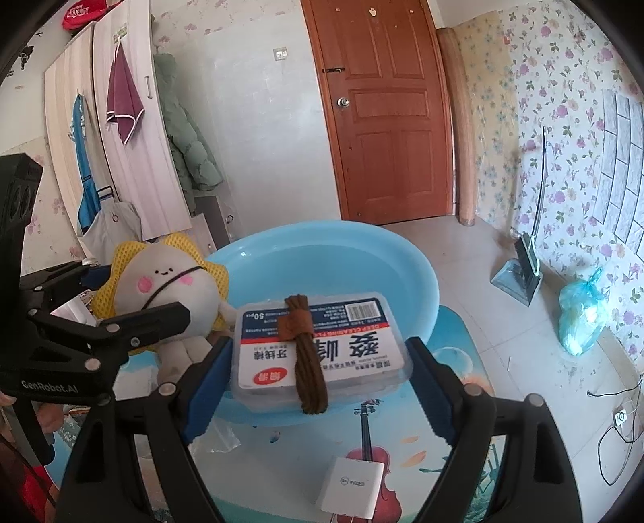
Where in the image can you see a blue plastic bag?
[580,318]

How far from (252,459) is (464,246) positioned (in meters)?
1.507

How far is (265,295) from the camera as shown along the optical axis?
0.282 meters

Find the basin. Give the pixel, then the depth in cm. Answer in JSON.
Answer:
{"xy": [419, 282], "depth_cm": 18.4}

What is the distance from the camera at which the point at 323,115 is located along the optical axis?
1.252 m

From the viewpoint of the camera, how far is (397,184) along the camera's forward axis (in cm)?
152.3

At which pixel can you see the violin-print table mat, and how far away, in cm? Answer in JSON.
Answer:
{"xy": [403, 443], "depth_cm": 15.1}

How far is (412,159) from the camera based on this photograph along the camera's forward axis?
1.429 m

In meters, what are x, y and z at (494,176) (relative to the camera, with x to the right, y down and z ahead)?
(1.075, -0.585, 1.146)

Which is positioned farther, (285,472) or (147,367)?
(147,367)

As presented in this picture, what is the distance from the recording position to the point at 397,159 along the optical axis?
1.432 metres

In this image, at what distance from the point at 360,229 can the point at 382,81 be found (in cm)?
144.9

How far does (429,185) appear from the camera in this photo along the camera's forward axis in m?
1.535

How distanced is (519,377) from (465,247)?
34.98 inches

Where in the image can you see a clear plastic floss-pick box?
[318,346]

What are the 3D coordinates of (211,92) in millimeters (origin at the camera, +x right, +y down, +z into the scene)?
(-634, -1063, 1078)

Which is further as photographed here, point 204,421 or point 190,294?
point 190,294

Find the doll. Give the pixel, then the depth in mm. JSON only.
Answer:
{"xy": [169, 286], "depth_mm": 135}

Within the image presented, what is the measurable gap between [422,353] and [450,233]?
1623mm

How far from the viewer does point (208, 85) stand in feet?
3.443

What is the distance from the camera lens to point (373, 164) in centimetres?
143.9

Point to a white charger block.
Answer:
(350, 487)

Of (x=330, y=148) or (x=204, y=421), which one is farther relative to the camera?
(x=330, y=148)
